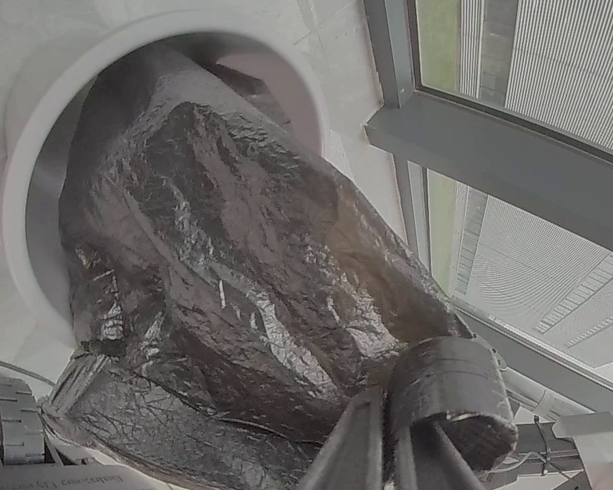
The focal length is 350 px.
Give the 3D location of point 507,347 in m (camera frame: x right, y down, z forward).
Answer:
(1.078, 0.595, 1.668)

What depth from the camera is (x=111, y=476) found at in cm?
33.3

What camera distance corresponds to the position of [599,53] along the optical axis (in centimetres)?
36.7

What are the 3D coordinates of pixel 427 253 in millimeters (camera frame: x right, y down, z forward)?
(499, 39, 1385)

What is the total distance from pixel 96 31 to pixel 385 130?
554 millimetres

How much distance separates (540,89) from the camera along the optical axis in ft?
1.658

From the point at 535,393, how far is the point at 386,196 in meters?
1.587

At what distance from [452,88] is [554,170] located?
28.6 cm

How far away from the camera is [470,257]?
1.213m

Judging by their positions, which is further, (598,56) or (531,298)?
(531,298)

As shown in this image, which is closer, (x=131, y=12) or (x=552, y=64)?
(x=131, y=12)

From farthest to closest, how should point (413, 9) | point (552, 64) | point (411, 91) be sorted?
point (411, 91) > point (413, 9) > point (552, 64)

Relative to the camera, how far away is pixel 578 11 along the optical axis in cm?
34.3

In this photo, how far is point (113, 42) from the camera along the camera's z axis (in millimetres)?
129

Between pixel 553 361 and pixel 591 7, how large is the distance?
5.939ft

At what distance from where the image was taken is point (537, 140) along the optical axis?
0.561 metres

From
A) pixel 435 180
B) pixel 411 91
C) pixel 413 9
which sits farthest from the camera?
pixel 435 180

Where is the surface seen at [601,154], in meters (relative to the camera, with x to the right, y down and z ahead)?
(0.558, -0.168, 0.496)

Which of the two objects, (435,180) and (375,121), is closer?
(375,121)

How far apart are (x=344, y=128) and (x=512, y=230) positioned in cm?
61.9

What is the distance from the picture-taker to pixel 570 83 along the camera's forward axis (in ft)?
1.475

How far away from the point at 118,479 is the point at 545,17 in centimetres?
85.5

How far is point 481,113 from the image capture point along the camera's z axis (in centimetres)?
63.0
